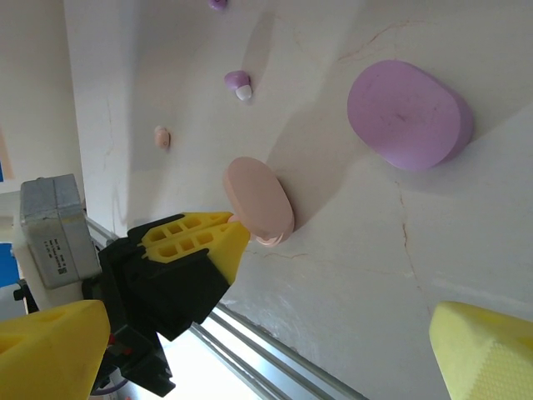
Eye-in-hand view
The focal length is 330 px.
how much further does the gripper need to advance to be level with the pink case at [256, 193]
In centimeters, please. Leave out the unit. -> 12
